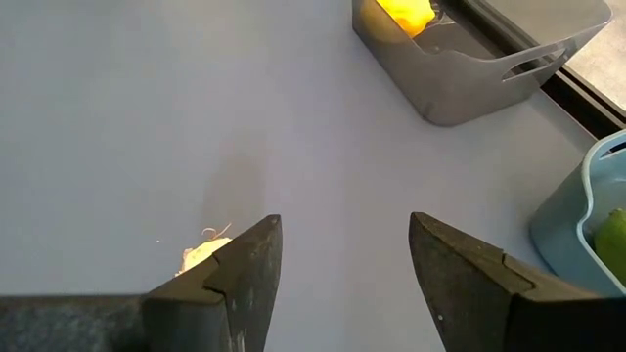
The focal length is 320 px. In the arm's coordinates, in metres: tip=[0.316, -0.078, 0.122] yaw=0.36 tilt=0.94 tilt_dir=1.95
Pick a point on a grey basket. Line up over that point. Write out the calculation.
Grey basket: pixel (457, 84)
Going straight down, the gripper lands at: (333, 302)
Gap right in the image ≈ 0.097 m
Gap up in the image ≈ 0.146 m
Image right, in the arm's axes = (cos(yaw), sin(yaw)) = (cos(0.36), sin(0.36)) = (0.936, 0.352)
Image up, in the arm's axes = (-sin(yaw), cos(yaw)) = (-0.352, 0.936)
Move = gap right × image right + gap up × image up = 0.097 × (0.936, 0.352) + 0.146 × (-0.352, 0.936) = (0.039, 0.171) m
Goal = tip + move = (0.316, -0.078) + (0.039, 0.171) = (0.355, 0.093) m
Length of the move = √(0.039² + 0.171²) = 0.175 m
Lined up to begin with (within 0.02 m)? 0.175 ≥ 0.02, so no
